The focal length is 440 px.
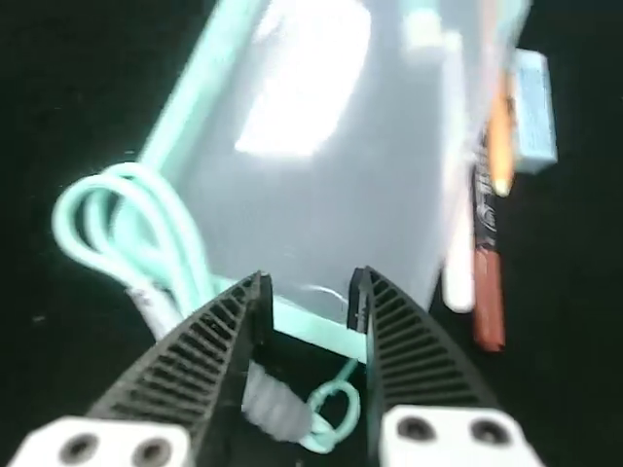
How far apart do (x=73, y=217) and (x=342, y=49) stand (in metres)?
0.148

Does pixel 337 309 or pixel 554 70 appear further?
pixel 554 70

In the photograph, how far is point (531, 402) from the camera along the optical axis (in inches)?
7.05

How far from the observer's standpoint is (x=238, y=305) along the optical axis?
0.386 ft

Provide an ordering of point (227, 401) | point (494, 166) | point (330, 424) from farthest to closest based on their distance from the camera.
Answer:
point (494, 166) → point (330, 424) → point (227, 401)

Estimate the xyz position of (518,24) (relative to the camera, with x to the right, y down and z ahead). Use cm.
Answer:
(11.7, -11.1, 24.4)

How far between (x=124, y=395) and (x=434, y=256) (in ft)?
0.469

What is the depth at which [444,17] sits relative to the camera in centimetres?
23.8

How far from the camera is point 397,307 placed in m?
0.117

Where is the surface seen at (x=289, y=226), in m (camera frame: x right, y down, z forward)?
(-0.007, 0.000, 0.191)

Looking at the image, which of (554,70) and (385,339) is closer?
(385,339)

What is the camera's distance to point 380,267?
190mm

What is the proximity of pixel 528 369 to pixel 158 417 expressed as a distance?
15.8 centimetres

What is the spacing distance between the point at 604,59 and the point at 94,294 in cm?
28.3

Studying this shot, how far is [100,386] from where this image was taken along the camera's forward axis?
0.534ft

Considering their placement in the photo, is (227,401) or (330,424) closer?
(227,401)

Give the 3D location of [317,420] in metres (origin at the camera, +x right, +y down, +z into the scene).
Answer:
(0.004, 0.071, 0.161)

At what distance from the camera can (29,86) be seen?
0.648 feet

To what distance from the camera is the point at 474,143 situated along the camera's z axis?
0.216 meters

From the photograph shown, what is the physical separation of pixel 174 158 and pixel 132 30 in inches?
2.87

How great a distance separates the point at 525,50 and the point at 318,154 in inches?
5.22

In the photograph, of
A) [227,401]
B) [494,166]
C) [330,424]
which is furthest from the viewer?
[494,166]

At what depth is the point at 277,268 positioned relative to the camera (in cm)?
18.4
